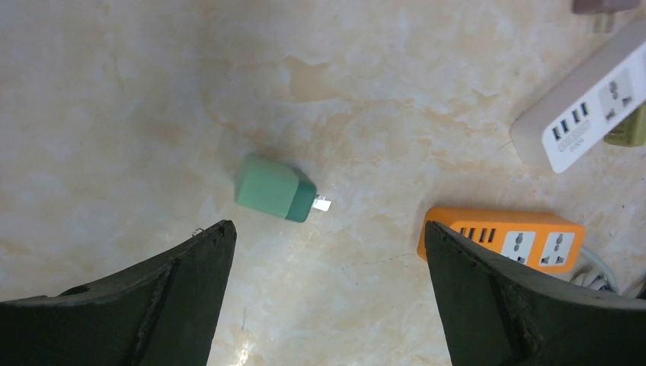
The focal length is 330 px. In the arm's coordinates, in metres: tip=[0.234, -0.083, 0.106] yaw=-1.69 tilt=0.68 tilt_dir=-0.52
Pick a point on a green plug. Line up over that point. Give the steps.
Green plug: pixel (274, 188)
Where the gripper would land: (301, 193)
Gap right in the picture ≈ -0.016 m
Gap up in the picture ≈ 0.004 m
Picture right, in the arm's axes = (cos(yaw), sin(yaw)) = (cos(-1.69), sin(-1.69)) = (-0.119, -0.993)
Picture up, in the arm's axes = (-sin(yaw), cos(yaw)) = (0.993, -0.119)
Move = gap right × picture right + gap up × picture up = -0.016 × (-0.119, -0.993) + 0.004 × (0.993, -0.119) = (0.006, 0.015) m
Goal = tip + move = (0.234, -0.083) + (0.006, 0.015) = (0.240, -0.068) m
Length of the move = √(0.006² + 0.015²) = 0.016 m
Lined up already (within 0.02 m)? 0.016 < 0.02, so yes
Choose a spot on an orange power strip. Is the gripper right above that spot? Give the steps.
Orange power strip: pixel (535, 238)
Where the gripper would land: (301, 193)
Gap right in the picture ≈ 0.212 m
Gap up in the picture ≈ -0.062 m
Picture right, in the arm's axes = (cos(yaw), sin(yaw)) = (cos(-1.69), sin(-1.69)) = (-0.119, -0.993)
Picture up, in the arm's axes = (-sin(yaw), cos(yaw)) = (0.993, -0.119)
Move = gap right × picture right + gap up × picture up = 0.212 × (-0.119, -0.993) + (-0.062) × (0.993, -0.119) = (-0.087, -0.203) m
Goal = tip + move = (0.234, -0.083) + (-0.087, -0.203) = (0.147, -0.286) m
Length of the move = √((-0.087)² + (-0.203)²) = 0.221 m
Lined up (within 0.02 m)? 0.221 ≥ 0.02, so no
